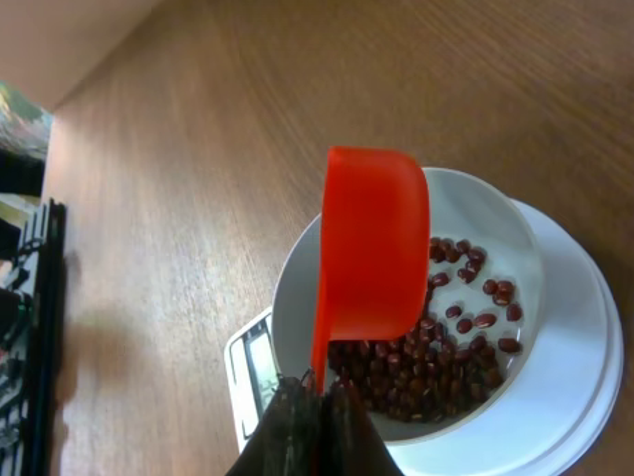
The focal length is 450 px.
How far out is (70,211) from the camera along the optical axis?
615 mm

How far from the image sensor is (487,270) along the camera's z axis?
8.26 inches

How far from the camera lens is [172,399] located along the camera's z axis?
13.57 inches

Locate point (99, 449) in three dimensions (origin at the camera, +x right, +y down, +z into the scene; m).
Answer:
(-0.178, 0.173, 0.366)

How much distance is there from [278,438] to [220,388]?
27.7 centimetres

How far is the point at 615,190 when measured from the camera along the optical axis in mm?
237

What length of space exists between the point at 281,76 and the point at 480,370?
382 mm

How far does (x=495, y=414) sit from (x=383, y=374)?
0.051m

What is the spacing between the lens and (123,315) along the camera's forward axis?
0.432 meters

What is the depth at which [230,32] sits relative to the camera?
596mm

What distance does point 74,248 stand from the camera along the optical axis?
556 millimetres

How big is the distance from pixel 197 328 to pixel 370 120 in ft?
0.730

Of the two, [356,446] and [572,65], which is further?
[572,65]

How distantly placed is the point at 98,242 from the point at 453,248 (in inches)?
17.56

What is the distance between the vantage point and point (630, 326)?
0.205 m

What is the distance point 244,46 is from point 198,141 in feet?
0.473

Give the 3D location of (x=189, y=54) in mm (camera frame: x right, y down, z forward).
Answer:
(-182, -262, 637)

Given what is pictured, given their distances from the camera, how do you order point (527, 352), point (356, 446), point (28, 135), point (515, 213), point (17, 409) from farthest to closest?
point (28, 135) → point (17, 409) → point (515, 213) → point (527, 352) → point (356, 446)

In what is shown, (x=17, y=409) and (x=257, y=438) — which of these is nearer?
(x=257, y=438)

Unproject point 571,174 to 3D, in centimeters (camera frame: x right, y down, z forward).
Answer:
(14.7, -3.7, 25.4)

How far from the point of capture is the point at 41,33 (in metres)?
0.793

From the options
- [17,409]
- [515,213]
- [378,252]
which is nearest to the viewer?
[378,252]

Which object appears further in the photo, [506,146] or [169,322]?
[169,322]
